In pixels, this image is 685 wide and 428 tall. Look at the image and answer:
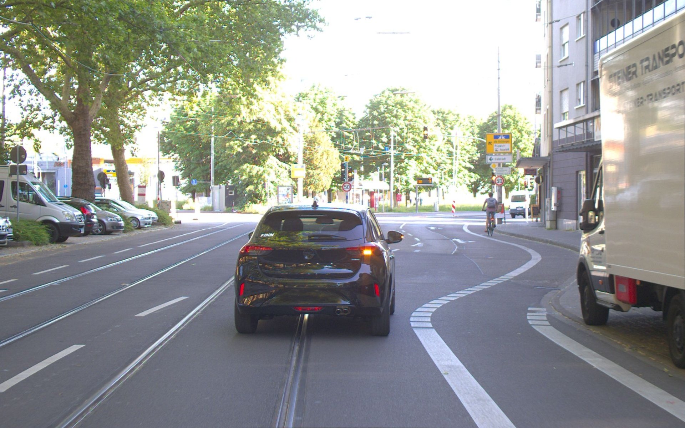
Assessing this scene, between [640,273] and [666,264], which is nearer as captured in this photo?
[666,264]

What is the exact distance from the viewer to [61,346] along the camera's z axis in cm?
1240

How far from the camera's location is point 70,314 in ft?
51.6

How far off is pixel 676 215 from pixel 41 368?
229 inches

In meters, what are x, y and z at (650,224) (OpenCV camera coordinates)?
(3.04, 0.14, 11.95)

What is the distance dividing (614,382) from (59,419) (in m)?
4.70

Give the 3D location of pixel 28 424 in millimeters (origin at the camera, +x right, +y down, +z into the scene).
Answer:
(-2078, 1425, 8157)

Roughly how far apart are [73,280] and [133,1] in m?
19.2

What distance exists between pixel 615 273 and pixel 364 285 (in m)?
3.03

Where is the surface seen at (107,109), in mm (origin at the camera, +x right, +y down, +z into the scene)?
(-10758, -4622, 56589)

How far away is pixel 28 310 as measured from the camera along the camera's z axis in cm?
1611

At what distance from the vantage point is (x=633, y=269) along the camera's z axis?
12660 mm

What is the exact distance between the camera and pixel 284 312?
495 inches

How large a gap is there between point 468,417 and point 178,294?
10.8m

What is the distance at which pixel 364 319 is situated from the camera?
12.5 metres

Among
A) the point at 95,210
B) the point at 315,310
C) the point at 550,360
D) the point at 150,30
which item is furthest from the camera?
the point at 95,210

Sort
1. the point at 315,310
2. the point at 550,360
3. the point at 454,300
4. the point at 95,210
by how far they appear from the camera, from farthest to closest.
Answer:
1. the point at 95,210
2. the point at 454,300
3. the point at 315,310
4. the point at 550,360

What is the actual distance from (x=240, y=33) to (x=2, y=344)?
170 feet

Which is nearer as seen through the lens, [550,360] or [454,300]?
[550,360]

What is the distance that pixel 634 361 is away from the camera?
11794 millimetres

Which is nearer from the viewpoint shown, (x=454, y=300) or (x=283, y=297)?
(x=283, y=297)

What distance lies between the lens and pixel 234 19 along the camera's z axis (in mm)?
62303

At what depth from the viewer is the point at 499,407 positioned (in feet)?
29.7
